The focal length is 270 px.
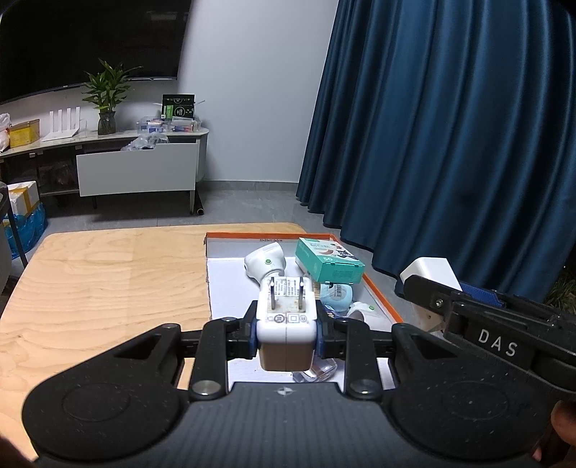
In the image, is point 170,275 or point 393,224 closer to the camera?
point 170,275

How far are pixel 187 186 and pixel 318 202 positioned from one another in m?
0.71

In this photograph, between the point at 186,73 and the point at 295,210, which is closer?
the point at 186,73

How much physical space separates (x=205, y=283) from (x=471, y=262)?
817mm

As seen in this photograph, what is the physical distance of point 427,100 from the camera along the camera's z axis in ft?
2.46

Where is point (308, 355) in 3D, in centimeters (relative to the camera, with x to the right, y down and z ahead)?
(0.8, 4.9, 10.9)

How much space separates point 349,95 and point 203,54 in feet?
2.53

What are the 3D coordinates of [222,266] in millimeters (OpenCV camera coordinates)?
(-84, 28, 321)

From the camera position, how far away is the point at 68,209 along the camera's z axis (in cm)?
98.1

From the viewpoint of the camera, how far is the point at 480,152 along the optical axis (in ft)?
2.10

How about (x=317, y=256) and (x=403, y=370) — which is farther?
(x=317, y=256)

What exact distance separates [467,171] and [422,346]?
2.766 ft

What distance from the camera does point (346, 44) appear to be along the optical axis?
1.04 metres

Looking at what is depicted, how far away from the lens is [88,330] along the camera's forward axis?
0.21 metres

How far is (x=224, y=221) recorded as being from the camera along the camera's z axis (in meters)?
1.21

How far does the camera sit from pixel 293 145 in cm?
150.5

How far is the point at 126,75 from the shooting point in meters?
0.86

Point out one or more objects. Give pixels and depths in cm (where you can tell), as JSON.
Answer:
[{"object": "tabletop", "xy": [100, 288], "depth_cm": 27.0}, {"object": "teal box", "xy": [329, 265], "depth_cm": 24.2}, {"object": "orange-rimmed tray", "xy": [381, 298]}, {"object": "white two-prong charger", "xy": [286, 324], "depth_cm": 10.4}]
